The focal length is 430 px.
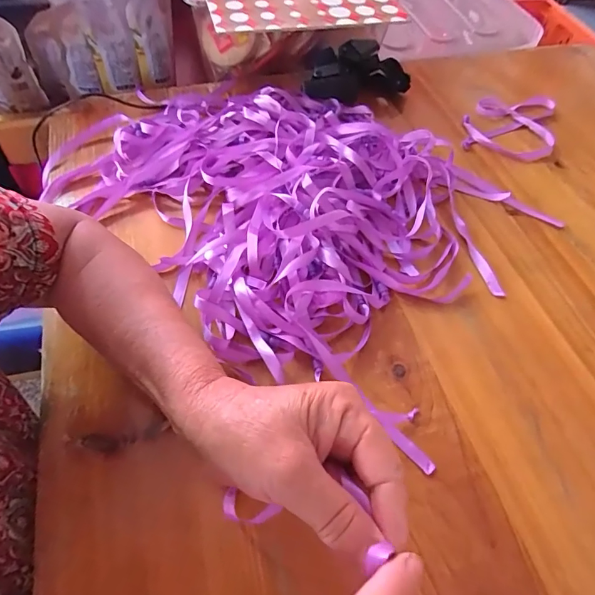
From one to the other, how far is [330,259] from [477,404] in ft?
0.546

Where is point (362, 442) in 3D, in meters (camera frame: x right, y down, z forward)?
(0.030, 0.068, 0.199)

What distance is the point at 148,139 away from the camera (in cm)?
47.9

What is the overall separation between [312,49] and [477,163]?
29.6 centimetres

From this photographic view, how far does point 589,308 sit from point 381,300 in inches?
7.74

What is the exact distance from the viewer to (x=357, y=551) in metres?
0.183

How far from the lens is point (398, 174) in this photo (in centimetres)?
44.8

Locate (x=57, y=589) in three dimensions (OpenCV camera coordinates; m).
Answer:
(-0.146, 0.178, 0.260)

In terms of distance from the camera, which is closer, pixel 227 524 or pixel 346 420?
pixel 346 420

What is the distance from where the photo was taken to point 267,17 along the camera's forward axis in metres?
0.484

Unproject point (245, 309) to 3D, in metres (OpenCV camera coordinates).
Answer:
(-0.044, 0.010, 0.358)

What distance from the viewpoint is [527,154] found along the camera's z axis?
513 mm

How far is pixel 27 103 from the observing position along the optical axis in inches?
23.30

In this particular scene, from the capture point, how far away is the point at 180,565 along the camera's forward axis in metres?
0.270

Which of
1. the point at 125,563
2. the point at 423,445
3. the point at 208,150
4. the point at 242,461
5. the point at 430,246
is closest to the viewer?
the point at 242,461

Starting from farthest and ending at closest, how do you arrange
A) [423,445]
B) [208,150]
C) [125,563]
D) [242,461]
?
[208,150], [423,445], [125,563], [242,461]

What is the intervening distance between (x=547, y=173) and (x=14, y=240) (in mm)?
546

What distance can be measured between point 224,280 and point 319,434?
201 millimetres

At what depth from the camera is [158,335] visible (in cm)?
25.9

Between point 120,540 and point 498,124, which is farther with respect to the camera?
point 498,124

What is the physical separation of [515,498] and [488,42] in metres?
0.817

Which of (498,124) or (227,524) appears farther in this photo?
(498,124)

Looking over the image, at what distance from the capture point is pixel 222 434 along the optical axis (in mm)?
201
